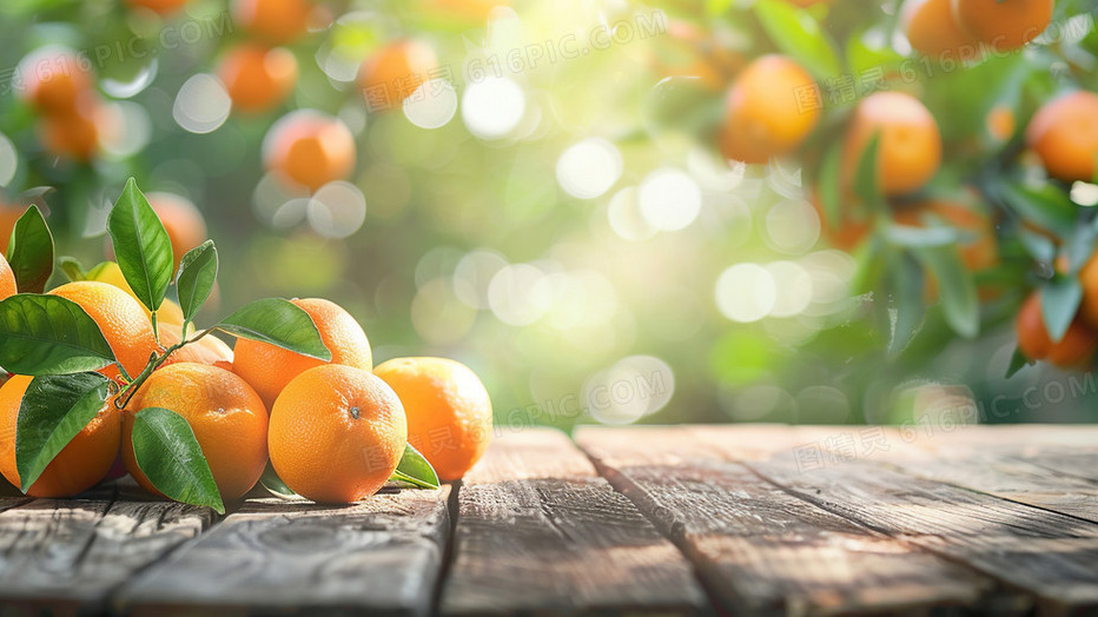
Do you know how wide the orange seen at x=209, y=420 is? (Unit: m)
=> I'd estimate 0.072 m.
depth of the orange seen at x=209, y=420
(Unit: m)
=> It's 0.521 m away.
